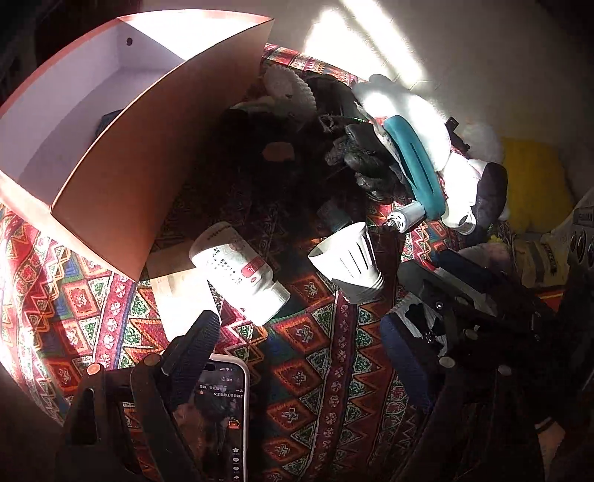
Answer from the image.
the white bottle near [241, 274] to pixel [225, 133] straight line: 0.16 m
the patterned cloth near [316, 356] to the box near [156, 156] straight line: 0.19 m
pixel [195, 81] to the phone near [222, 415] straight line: 0.25 m
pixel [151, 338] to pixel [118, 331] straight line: 0.03 m
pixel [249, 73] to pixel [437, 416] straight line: 0.35 m
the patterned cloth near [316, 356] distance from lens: 0.17 m
